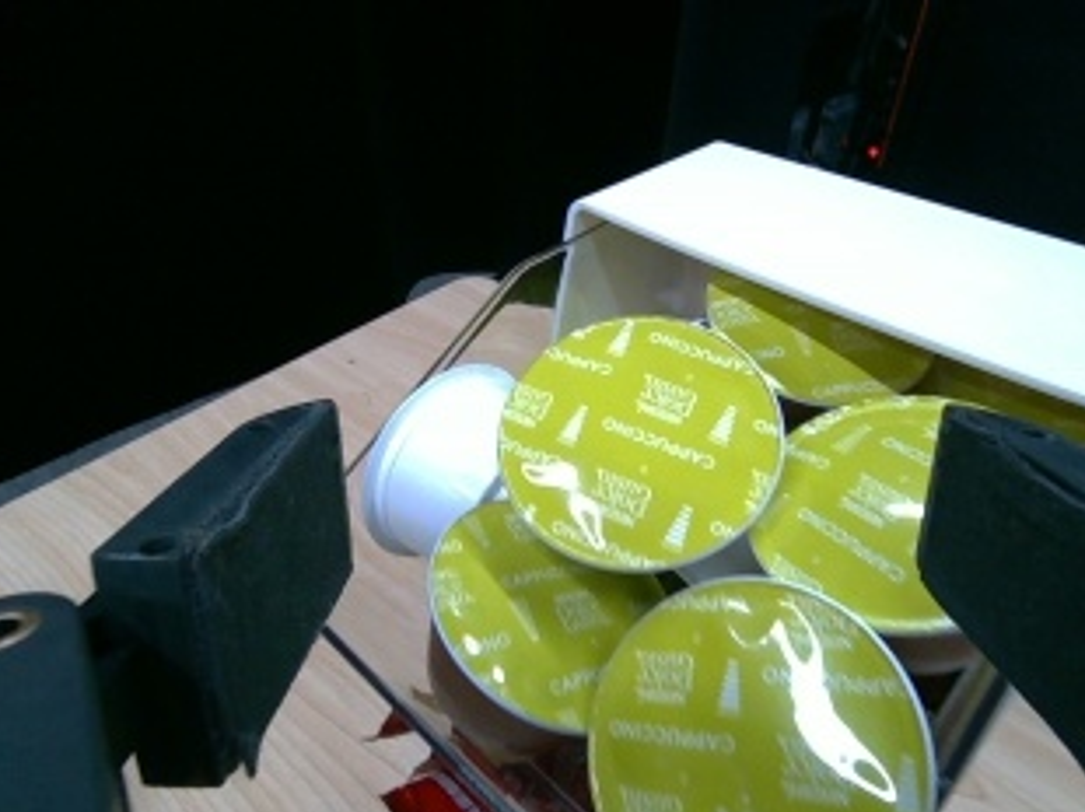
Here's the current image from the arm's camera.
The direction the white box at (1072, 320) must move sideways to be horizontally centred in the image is left.
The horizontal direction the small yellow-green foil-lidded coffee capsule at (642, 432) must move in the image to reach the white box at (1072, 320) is right.
